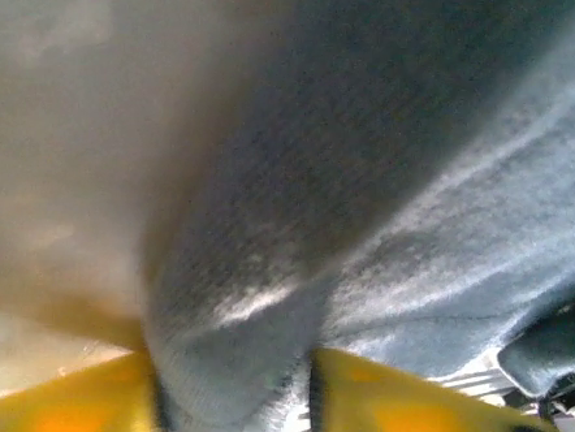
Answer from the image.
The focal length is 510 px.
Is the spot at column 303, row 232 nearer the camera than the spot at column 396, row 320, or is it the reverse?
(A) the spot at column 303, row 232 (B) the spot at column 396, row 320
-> (A) the spot at column 303, row 232
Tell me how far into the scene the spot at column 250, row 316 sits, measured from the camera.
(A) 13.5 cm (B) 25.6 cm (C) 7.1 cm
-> (C) 7.1 cm
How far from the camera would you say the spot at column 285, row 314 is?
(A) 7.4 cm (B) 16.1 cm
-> (A) 7.4 cm
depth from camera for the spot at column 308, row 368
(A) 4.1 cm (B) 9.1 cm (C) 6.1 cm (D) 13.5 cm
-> (B) 9.1 cm
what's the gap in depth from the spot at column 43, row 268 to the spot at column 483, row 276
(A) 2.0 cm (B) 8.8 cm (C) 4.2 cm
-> (C) 4.2 cm
